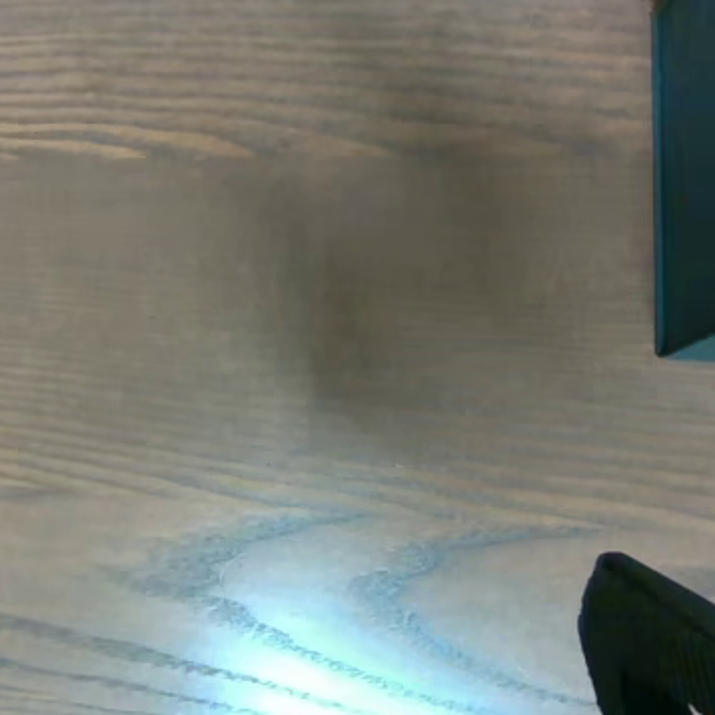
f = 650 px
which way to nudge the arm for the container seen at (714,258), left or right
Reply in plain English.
The lateral correction needed for the container seen at (714,258) is to the right.

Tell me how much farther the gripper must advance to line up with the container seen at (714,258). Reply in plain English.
Counting only the direction the gripper points, the container seen at (714,258) is ahead of the jaw tips by 0.177 metres.

